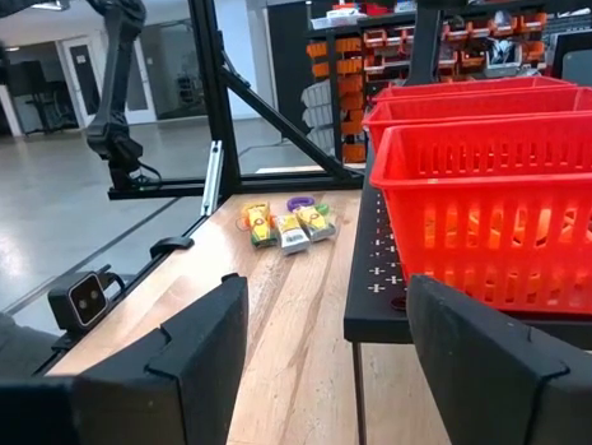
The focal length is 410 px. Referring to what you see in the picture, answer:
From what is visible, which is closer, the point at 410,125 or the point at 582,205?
the point at 582,205

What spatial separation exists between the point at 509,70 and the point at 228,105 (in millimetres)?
1828

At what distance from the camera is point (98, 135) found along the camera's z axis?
871 millimetres

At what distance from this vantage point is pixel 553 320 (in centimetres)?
16.1

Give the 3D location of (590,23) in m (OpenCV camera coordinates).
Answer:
(2.440, -1.649, 3.468)

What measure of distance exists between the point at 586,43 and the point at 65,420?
95.41 inches

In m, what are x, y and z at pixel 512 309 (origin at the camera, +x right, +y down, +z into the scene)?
(0.086, 0.034, 0.166)

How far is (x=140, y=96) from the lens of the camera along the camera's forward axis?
448.7 cm

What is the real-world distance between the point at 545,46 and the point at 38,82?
469.9cm

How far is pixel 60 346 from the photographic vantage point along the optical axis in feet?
1.405

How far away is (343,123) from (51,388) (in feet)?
10.480

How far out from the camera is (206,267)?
559mm

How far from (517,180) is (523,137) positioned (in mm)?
103

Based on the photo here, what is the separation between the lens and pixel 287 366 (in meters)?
0.366

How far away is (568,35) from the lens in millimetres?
1892

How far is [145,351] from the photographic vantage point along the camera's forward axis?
66mm

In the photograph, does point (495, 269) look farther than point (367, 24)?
No

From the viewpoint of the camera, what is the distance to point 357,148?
3180 mm

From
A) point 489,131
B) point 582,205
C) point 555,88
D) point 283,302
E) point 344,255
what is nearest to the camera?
point 582,205

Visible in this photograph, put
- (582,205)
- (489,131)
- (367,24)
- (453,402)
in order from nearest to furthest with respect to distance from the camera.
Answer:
(453,402) → (582,205) → (489,131) → (367,24)

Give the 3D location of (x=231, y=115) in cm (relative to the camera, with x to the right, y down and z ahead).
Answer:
(-12.5, -20.5, 79.6)

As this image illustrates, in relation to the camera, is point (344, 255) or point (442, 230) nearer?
point (442, 230)

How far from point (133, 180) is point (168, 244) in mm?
440
